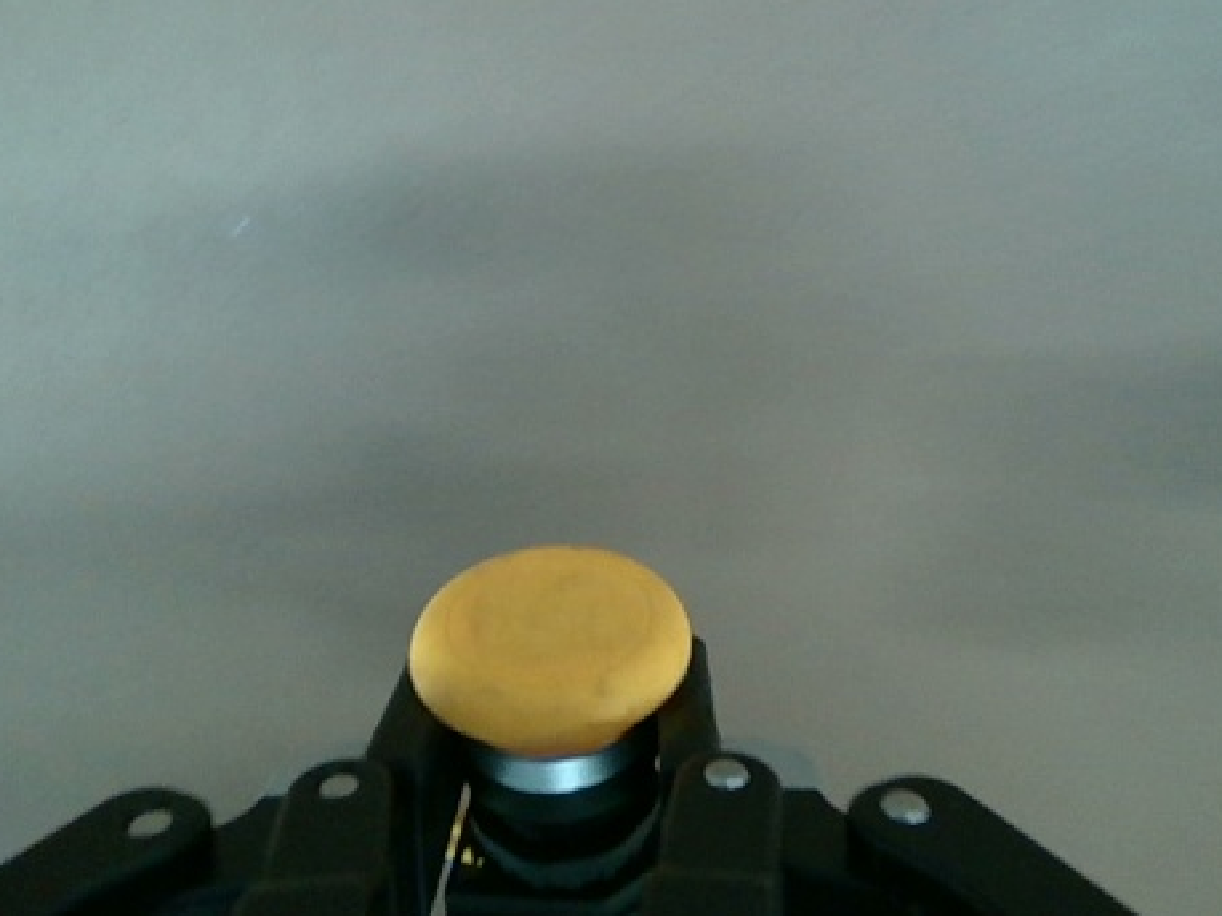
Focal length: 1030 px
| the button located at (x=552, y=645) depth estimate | 13.5 cm |
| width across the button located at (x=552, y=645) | 3.7 cm |
